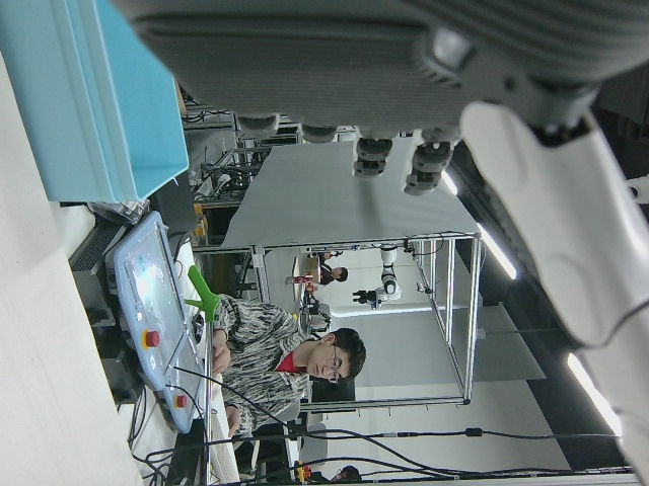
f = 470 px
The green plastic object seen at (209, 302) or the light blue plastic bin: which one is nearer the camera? light blue plastic bin
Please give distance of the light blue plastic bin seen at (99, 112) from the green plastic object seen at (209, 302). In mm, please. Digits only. 777
